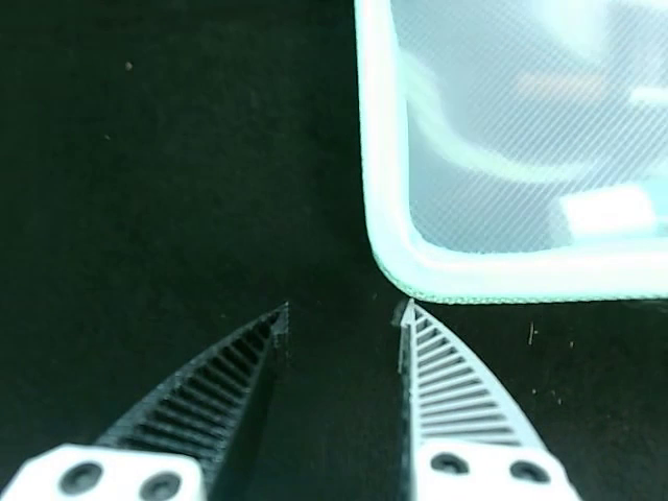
> What's the camera's distance to pixel [604, 370]?
(A) 248 millimetres (B) 143 millimetres
B
> Checking: how far is pixel [56, 36] from my camera right now?
(A) 198 millimetres (B) 117 millimetres (C) 70 millimetres
A
> How far from pixel [150, 36] is pixel [452, 419]?
(A) 182 millimetres (B) 298 millimetres (C) 487 millimetres (D) 111 millimetres
A
> which is nearer, pixel [150, 36] or pixel [552, 233]
(A) pixel [552, 233] (B) pixel [150, 36]
A
> Pixel [452, 419] and pixel [48, 111]: which of them is farther from the lens?
(A) pixel [452, 419] (B) pixel [48, 111]
B
> Kindly provide the distance between pixel [552, 233] and pixel [604, 370].
(A) 44 millimetres (B) 88 millimetres
A
> How far does pixel [348, 53] lie from the point of view of this shot?
(A) 174 millimetres (B) 51 millimetres (C) 95 millimetres
A
> How far off is pixel [56, 36] from pixel [48, 111]?
(A) 160 millimetres (B) 33 millimetres (C) 73 millimetres
B
